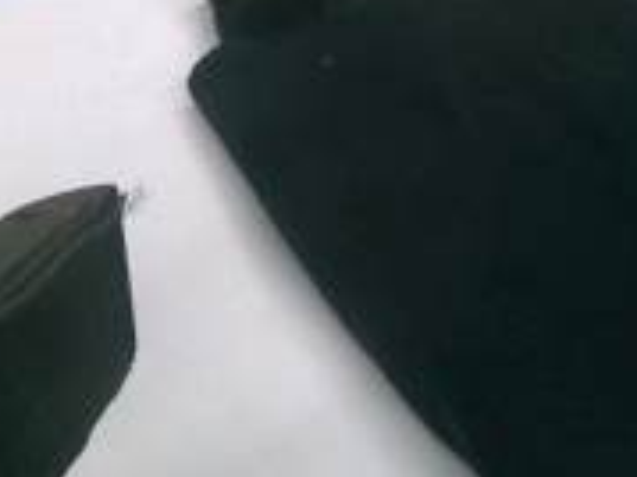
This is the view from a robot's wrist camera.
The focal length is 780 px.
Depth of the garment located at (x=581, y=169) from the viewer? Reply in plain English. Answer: Looks like 262 millimetres.
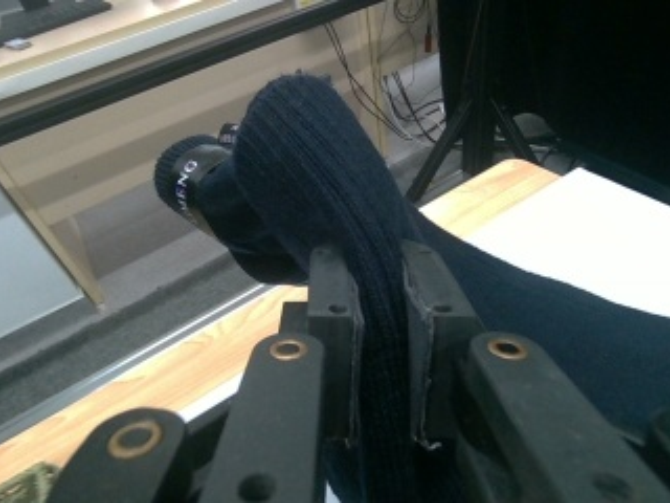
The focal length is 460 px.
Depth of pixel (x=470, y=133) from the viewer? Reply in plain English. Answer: Looks like 1557 millimetres.
